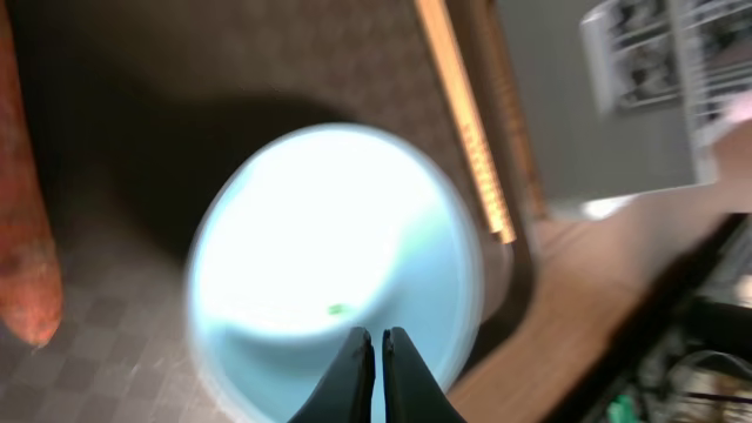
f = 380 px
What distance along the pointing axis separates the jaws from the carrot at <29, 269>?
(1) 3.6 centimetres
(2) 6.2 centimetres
1
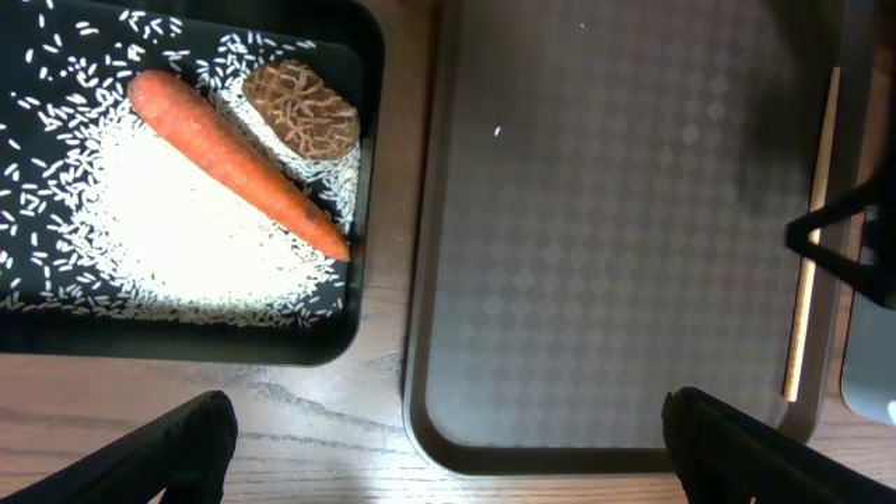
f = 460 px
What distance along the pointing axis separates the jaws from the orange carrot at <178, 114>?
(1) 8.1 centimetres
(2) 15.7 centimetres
2
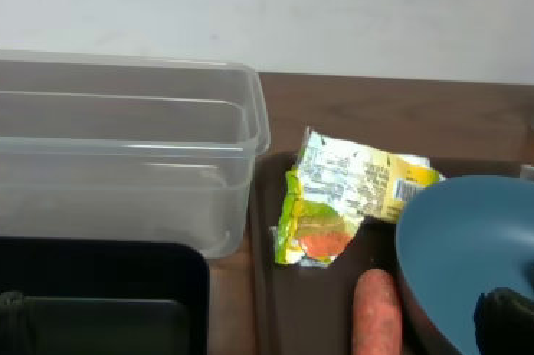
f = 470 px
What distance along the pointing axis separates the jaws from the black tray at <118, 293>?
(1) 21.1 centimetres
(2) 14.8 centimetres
2
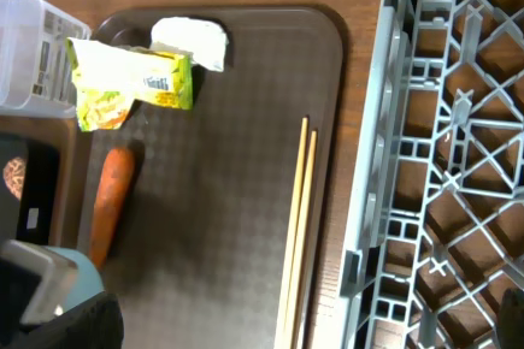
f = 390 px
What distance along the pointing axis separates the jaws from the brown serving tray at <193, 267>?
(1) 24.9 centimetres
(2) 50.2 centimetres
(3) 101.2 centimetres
1
